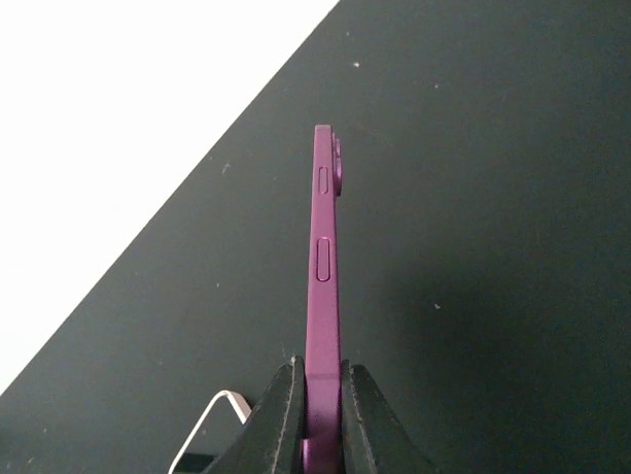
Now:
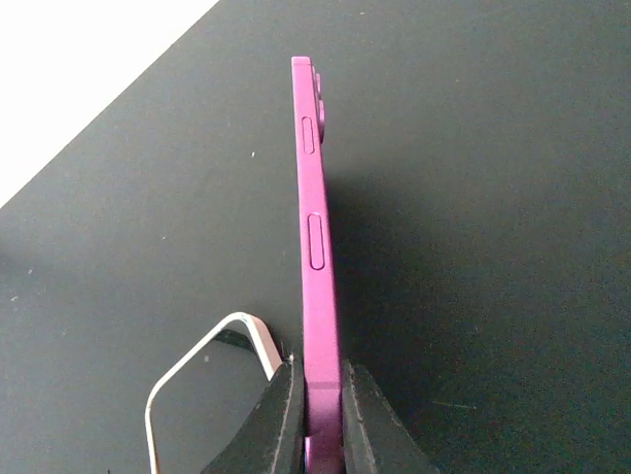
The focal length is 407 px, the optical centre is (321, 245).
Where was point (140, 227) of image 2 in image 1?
[141, 360]
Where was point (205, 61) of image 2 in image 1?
[176, 228]
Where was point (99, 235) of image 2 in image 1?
[106, 378]
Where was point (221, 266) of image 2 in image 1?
[206, 366]
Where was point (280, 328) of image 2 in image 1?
[251, 392]
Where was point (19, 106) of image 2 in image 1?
[29, 293]
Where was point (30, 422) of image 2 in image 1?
out of view
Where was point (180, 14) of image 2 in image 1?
[154, 199]
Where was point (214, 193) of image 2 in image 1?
[195, 317]
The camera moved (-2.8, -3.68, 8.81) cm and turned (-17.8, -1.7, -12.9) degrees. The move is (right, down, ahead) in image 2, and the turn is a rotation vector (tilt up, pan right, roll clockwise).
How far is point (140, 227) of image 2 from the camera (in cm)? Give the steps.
Same point in image 1: (141, 360)
Lens distortion: small
Corrected for the turn = (141, 360) rotated by (17.8, 1.7, 12.9) degrees = (153, 191)
Disparity in y = 191 − 227 = -36 px
Pixels from centre = 191 − 245 = -54 px
Depth = (focal length × move down − pixels from centre × move ahead) / disparity = (407 × (-3.68) − (-54) × 8.81) / (-36) = (-1497.76 − (-475.74)) / (-36) = -1022.02 / (-36) = 28.4 cm
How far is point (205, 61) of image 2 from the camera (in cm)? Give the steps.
Same point in image 1: (176, 228)
Lens distortion: small
Corrected for the turn = (176, 228) rotated by (17.8, 1.7, 12.9) degrees = (202, 63)
Disparity in x = 202 − 205 = -3 px, too small to triangulate
Estimated depth ≈ 33.5 cm
